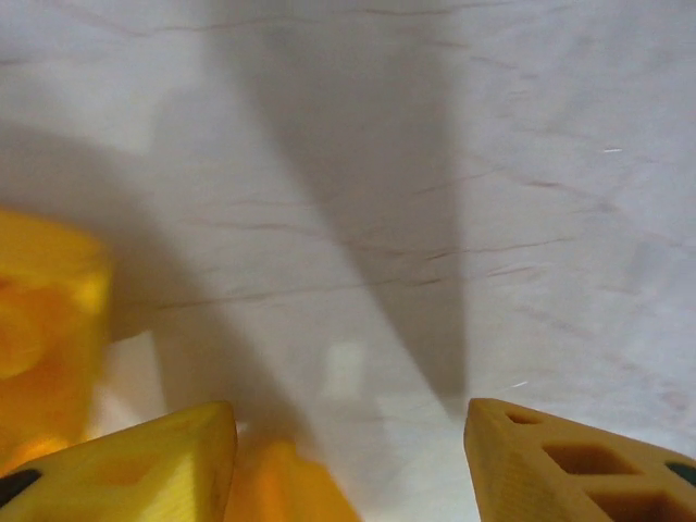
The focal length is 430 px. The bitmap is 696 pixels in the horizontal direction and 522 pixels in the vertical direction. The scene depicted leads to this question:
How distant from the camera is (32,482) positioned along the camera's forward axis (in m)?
0.06

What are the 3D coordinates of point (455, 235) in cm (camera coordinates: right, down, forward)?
(2.1, -0.5, 7.9)

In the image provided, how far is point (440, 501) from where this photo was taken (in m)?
0.10

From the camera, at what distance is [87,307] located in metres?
0.07

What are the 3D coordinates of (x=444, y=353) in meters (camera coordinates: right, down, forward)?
(0.021, 0.019, 0.089)

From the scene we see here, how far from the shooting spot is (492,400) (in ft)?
0.29

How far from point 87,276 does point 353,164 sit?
46 mm

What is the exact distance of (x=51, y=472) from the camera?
6.3cm

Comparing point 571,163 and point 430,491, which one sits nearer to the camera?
point 571,163

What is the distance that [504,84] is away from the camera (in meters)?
0.07

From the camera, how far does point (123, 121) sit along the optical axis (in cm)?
7.5

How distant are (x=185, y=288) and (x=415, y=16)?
0.07 metres

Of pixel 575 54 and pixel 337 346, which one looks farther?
pixel 337 346

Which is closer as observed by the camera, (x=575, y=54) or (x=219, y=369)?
(x=575, y=54)

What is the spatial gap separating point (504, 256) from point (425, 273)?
0.049 feet

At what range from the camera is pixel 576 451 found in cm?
7.1
